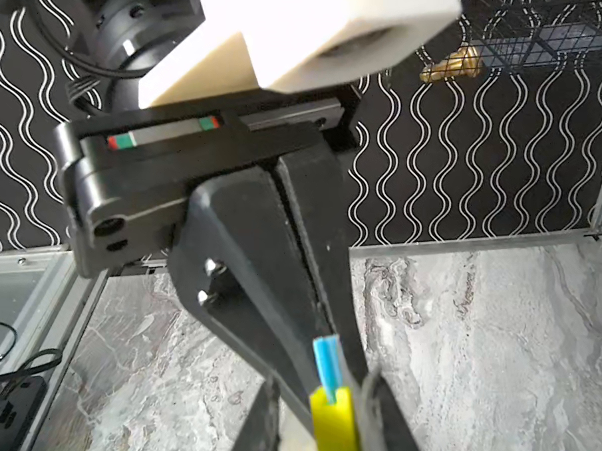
**Question:** How far is the yellow slider at pixel (333, 428) from me, looking through this camera (cm)?
**Answer:** about 9.3 centimetres

**Question:** How far is point (211, 368) from me, looking through this camera (cm)?
**Answer:** about 52.7 centimetres

**Question:** How far is point (226, 268) from me, looking through this camera (cm)?
**Answer:** about 14.5 centimetres

**Question:** How far is point (244, 261) from me, looking through this camera (cm)?
**Answer:** about 12.6 centimetres

